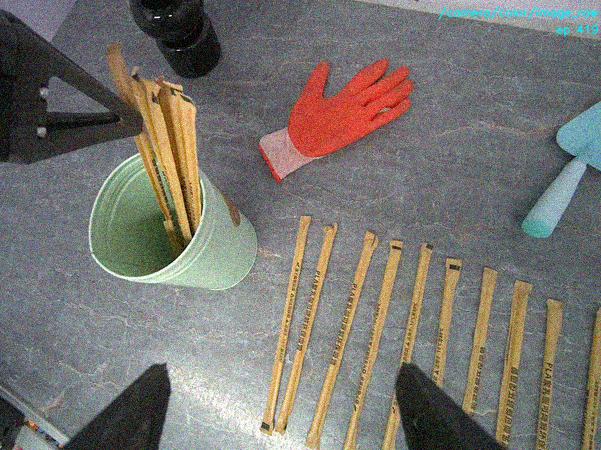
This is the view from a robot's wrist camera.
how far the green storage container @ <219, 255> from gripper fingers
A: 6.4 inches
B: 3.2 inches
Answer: A: 6.4 inches
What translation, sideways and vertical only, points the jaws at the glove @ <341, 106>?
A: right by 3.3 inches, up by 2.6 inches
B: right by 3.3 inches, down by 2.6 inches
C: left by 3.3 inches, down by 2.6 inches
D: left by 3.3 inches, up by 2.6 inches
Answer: A: right by 3.3 inches, up by 2.6 inches
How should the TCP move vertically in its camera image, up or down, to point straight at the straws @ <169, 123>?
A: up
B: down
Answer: A: up
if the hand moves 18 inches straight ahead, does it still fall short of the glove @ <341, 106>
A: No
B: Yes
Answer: A: No
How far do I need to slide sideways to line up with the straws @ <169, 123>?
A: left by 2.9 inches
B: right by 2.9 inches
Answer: A: left by 2.9 inches
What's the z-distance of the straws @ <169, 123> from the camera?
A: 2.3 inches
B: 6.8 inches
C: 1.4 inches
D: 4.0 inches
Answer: B: 6.8 inches
